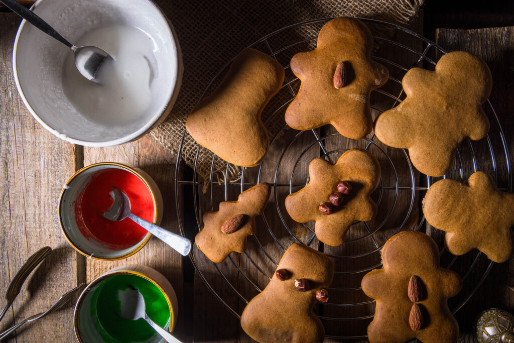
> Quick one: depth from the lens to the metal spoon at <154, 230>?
0.359m
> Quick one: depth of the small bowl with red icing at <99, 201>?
0.384m
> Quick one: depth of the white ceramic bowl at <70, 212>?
0.368m
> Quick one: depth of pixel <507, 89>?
0.394m
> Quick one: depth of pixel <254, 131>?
0.355m
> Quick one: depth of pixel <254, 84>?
0.353m
